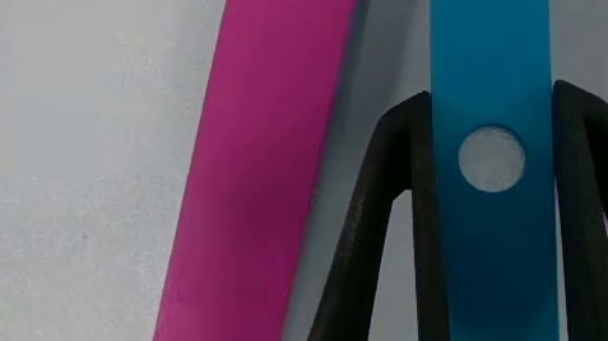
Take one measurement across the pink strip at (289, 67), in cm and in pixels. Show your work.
Physical size ≈ 2.0 cm
Endpoints: (216, 51), (338, 78)
Size in the image = √((338 - 216)² + (78 - 51)²) = 125 px
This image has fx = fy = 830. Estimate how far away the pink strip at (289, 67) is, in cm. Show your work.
Depth = focal length × physical size / size in the image = 830 × 2.0 / 125 = 13.3 cm
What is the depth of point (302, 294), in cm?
14.3
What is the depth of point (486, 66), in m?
0.13
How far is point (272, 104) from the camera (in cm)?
13.2
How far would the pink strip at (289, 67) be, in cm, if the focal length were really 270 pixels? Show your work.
Depth = focal length × physical size / size in the image = 270 × 2.0 / 125 = 4.3 cm
